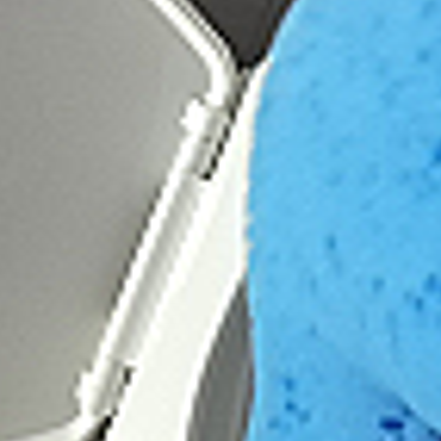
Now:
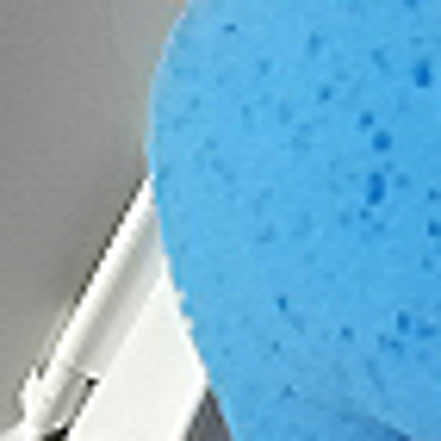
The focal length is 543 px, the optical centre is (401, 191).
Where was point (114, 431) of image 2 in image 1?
[147, 405]
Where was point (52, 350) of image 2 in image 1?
[97, 351]
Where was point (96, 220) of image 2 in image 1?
[123, 240]
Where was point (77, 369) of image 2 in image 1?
[117, 358]
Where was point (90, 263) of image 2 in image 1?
[121, 276]
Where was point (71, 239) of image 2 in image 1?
[106, 256]
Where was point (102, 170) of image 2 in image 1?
[125, 200]
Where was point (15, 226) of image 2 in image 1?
[64, 249]
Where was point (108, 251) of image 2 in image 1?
[134, 262]
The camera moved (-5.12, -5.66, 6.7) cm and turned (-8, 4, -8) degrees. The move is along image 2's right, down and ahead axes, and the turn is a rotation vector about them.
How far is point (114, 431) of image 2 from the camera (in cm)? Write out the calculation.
Match in image 1: (147, 405)
Lens distortion: small
Without the rotation = (147, 405) rotated by (8, -4, 8) degrees = (88, 289)
Disparity in y = 289 − 431 = -142 px
Pixels from centre = 289 − 191 = 98 px
Depth = (focal length × move down − pixels from centre × move ahead) / disparity = (543 × (-5.66) − 98 × 6.7) / (-142) = (-3073.38 − 656.6) / (-142) = -3729.98 / (-142) = 26.3 cm
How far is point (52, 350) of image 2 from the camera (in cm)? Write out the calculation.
Match in image 1: (97, 351)
Lens distortion: small
Without the rotation = (97, 351) rotated by (8, -4, 8) degrees = (39, 230)
Disparity in y = 230 − 350 = -120 px
Pixels from centre = 230 − 191 = 39 px
Depth = (focal length × move down − pixels from centre × move ahead) / disparity = (543 × (-5.66) − 39 × 6.7) / (-120) = (-3073.38 − 261.3) / (-120) = -3334.68 / (-120) = 27.8 cm
